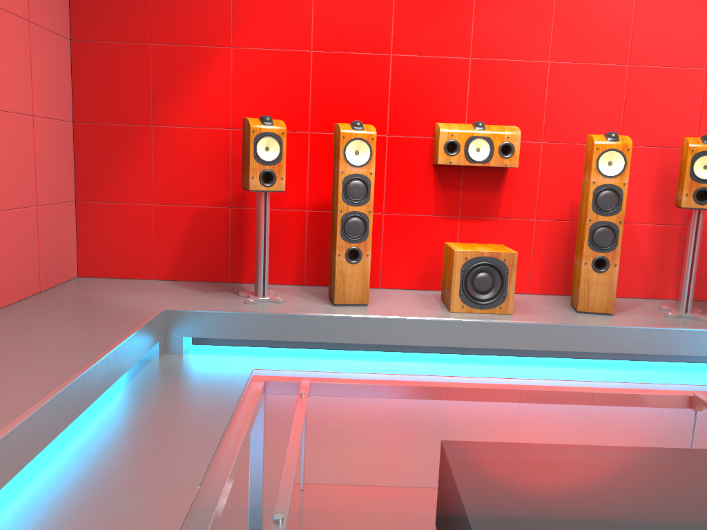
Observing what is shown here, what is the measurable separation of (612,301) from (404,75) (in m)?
1.86

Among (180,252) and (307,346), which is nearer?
(307,346)

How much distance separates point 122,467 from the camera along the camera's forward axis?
82.3 inches

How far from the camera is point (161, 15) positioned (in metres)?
3.79

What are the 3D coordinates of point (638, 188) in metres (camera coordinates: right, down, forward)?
(1.86, -0.50, 3.99)

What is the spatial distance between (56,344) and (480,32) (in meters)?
2.99

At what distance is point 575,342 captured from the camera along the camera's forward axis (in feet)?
10.9

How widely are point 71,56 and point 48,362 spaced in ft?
7.52

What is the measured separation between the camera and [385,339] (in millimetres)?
3319

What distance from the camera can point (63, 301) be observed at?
3352mm

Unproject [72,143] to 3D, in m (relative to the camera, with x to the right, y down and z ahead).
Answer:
(-1.79, -0.77, 3.90)

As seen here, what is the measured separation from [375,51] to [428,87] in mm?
400

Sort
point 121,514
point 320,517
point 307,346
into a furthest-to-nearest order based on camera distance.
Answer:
point 307,346, point 121,514, point 320,517

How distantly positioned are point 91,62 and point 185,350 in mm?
1936

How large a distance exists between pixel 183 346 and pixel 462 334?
151 cm

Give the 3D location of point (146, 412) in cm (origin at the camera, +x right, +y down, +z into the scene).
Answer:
(-87, 61, 255)

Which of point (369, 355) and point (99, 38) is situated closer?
point (369, 355)

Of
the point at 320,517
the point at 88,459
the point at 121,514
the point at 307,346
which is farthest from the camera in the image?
the point at 307,346

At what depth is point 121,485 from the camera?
1.98 metres

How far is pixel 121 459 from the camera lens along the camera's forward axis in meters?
2.14

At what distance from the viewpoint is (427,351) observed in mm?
3541

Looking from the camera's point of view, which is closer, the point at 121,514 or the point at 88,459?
the point at 121,514

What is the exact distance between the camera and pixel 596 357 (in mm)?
3557
